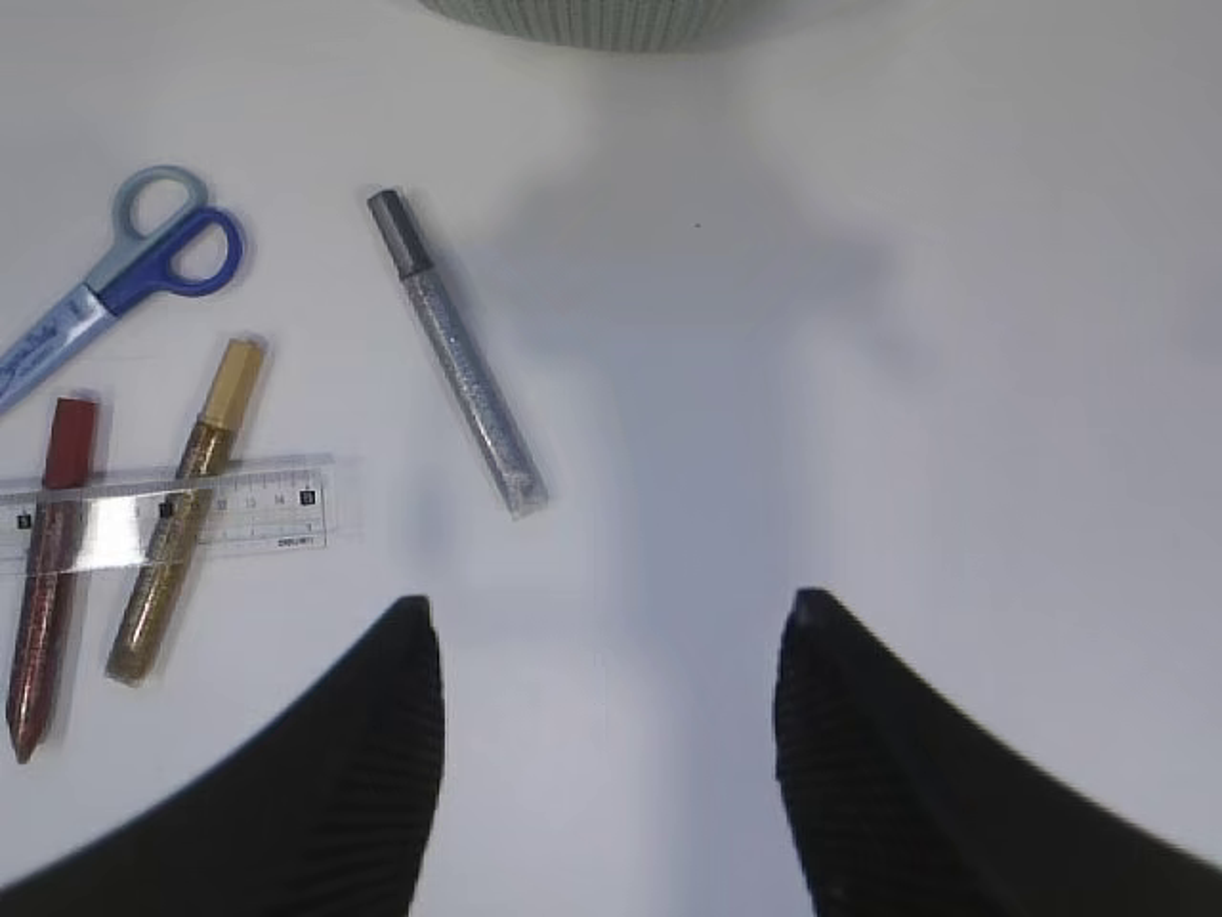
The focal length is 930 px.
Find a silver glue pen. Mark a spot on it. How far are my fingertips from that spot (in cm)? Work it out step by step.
Where the fingertips would meet: pixel (605, 618), depth: about 12.1 cm
Silver glue pen: pixel (478, 392), depth: about 34.2 cm
Ahead = object depth - fingertip depth = 34.2 - 12.1 = 22.1 cm
Right of the fingertips: about -4.9 cm
Down from the fingertips: about -3.6 cm
Straight-line distance = sqrt(ahead^2 + right^2 + down^2) = sqrt(22.1^2 + (-4.9)^2 + (-3.6)^2) = 22.9 cm
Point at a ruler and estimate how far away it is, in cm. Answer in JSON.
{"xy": [270, 507], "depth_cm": 33.8}
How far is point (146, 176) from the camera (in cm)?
35.3
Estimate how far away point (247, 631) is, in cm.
34.9
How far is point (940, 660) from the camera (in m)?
0.350
